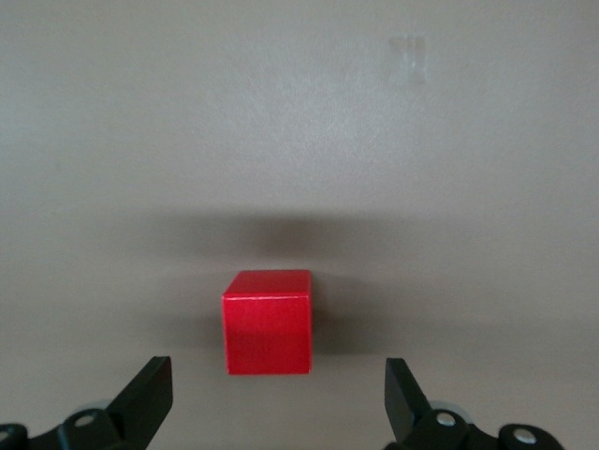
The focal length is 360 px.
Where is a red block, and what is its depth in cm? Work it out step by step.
Pixel: (267, 322)
Opposite edges: (266, 270), (266, 374)
Span in the image = 374 - 270 = 104 px
Real span ~ 6.3 cm
Depth = focal length * real span / span in the image = 360 * 6.3 / 104 = 21.8 cm
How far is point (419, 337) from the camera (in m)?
0.249
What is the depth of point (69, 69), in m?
0.226
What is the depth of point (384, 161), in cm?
23.3
